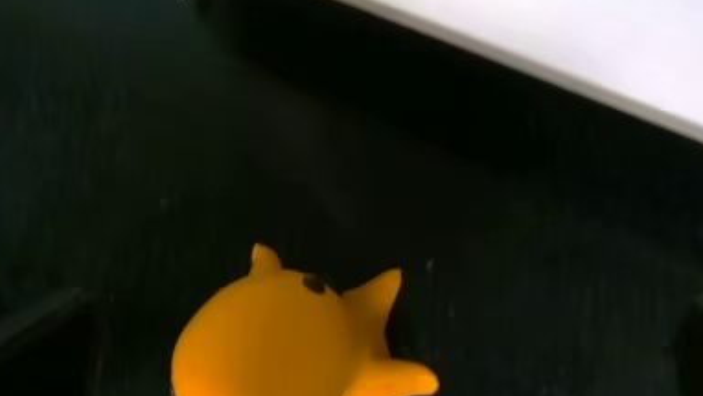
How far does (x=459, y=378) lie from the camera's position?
30.8cm

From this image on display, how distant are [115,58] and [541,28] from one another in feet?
0.97

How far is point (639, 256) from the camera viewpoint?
0.31 metres

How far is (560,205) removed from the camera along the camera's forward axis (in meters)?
0.33

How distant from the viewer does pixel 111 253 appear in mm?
365

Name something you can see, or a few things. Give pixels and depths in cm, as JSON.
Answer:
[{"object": "rounded orange toy animal", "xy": [284, 380], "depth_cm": 19.8}]

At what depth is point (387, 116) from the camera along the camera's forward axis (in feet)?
1.19

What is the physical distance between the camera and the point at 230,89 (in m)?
0.39

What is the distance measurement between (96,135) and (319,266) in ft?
0.59

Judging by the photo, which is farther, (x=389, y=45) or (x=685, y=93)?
(x=389, y=45)

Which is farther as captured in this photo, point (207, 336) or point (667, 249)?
point (667, 249)

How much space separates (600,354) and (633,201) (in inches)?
3.24

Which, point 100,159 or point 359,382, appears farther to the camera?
point 100,159

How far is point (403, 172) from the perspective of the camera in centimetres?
34.9

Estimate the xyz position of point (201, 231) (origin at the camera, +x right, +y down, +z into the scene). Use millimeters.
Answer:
(-89, 19, 359)

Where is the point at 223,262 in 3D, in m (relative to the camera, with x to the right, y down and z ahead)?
(-0.074, 0.037, 0.350)

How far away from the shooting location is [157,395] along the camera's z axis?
13.06 inches

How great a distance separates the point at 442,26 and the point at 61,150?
27.1 cm
